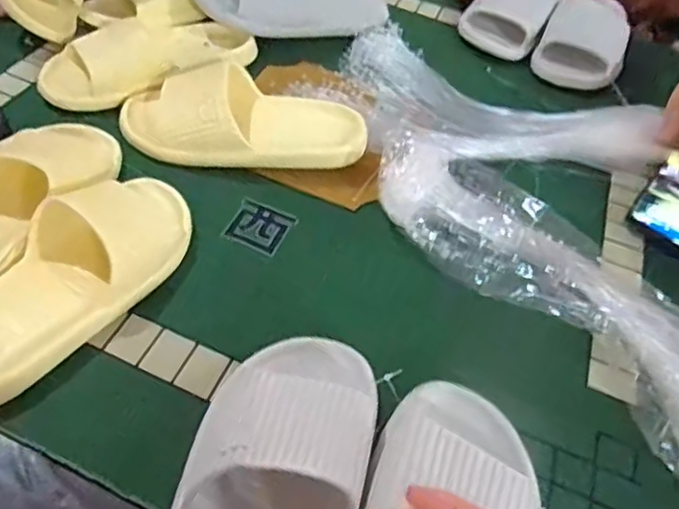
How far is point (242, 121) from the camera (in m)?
0.60
